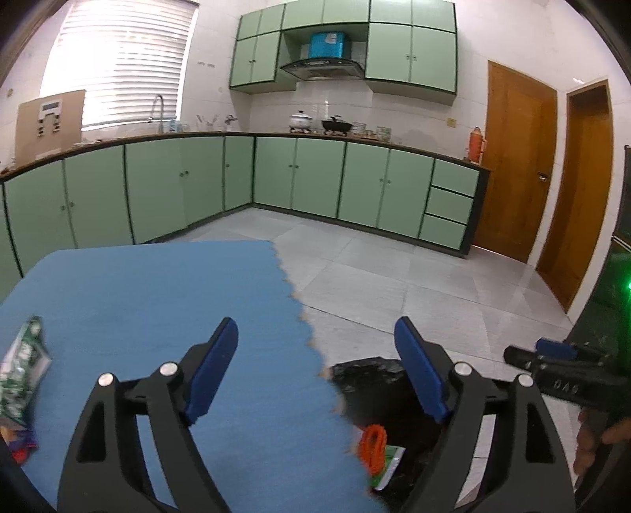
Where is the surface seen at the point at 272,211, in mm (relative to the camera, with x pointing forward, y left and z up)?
(2410, 460, 496)

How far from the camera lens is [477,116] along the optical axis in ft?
5.622

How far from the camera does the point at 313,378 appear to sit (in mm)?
185

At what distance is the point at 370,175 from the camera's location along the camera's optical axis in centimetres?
188.5

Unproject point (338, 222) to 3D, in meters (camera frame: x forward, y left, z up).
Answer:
(2.172, -0.190, 0.337)

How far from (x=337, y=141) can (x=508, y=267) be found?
1.985 metres

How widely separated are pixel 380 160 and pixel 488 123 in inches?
52.57

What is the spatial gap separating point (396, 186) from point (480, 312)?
46.01 inches

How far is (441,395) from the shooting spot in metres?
0.066

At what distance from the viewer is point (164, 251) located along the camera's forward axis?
35.8cm

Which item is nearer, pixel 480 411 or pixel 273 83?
pixel 480 411

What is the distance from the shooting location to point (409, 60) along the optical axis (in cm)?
142.3

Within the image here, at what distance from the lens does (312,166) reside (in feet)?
6.756

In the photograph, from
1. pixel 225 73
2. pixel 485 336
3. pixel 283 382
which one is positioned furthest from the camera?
pixel 225 73

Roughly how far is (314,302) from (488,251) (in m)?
2.086

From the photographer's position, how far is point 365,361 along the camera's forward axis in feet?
1.498

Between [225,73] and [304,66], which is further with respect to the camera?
[225,73]

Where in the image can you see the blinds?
(118,59)
